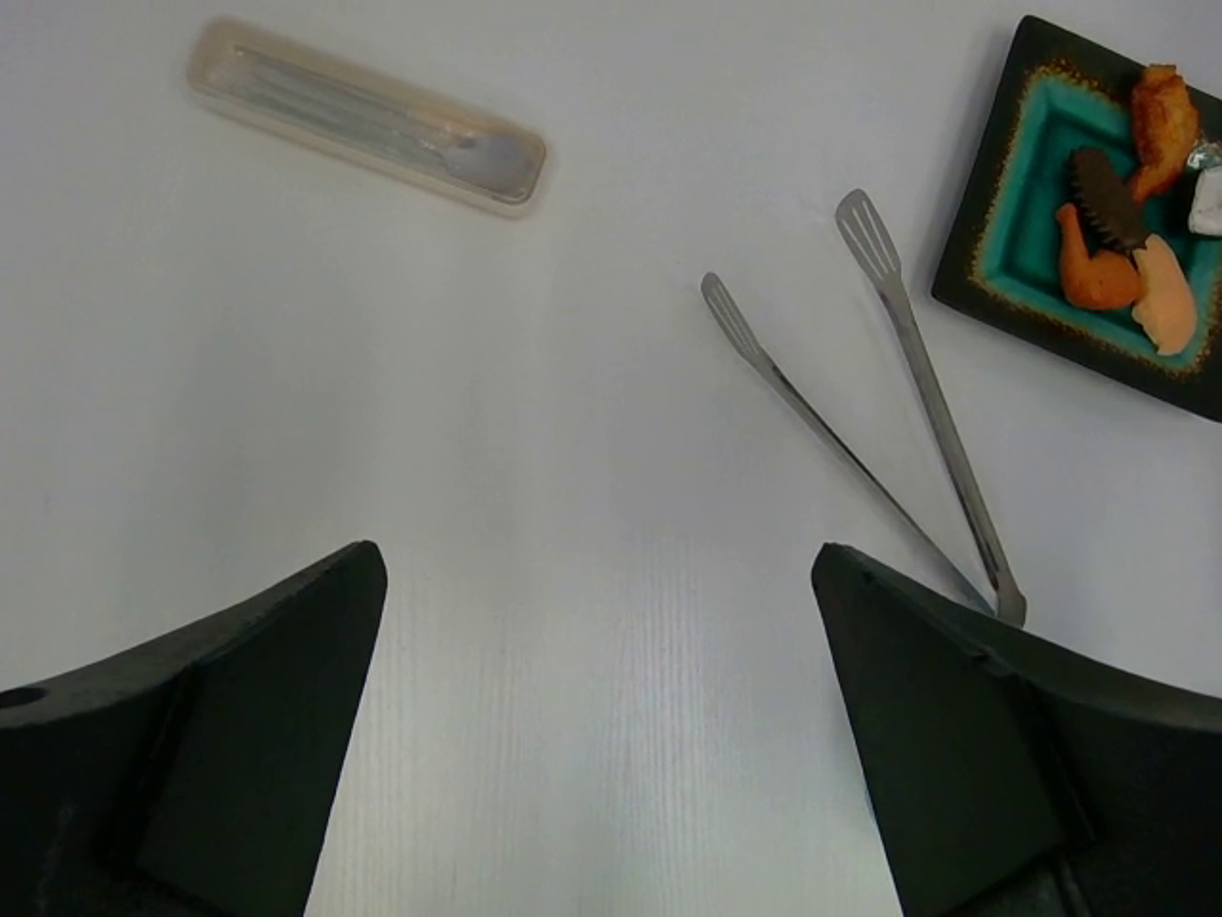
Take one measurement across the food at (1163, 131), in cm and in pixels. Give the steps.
Actual size ≈ 7.4 cm
Edge pixels: (1162, 192), (1165, 66)
Apparent size = sqrt((1165 - 1162)^2 + (192 - 66)^2) = 126 px
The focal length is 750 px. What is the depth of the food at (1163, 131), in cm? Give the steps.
Distance = focal length * actual size / apparent size = 750 * 7.4 / 126 = 44.0 cm
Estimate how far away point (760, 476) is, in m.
0.436
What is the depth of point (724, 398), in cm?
43.9
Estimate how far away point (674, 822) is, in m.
0.406
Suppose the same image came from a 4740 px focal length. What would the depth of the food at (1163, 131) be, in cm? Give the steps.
Distance = focal length * actual size / apparent size = 4740 * 7.4 / 126 = 278.4 cm
